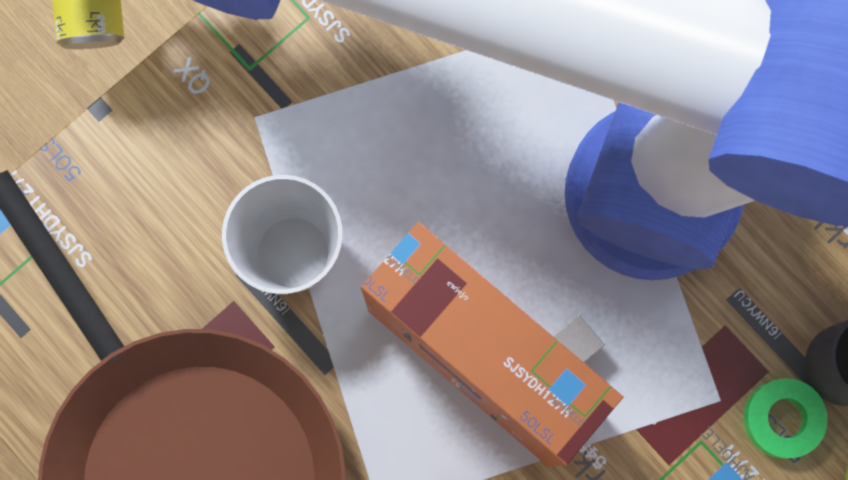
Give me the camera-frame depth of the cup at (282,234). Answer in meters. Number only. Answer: 1.23
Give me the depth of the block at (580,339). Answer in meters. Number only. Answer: 1.19
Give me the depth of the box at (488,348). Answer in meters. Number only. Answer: 1.06
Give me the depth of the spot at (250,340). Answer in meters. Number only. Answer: 1.18
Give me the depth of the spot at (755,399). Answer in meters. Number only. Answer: 1.20
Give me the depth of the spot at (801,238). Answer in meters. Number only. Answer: 1.24
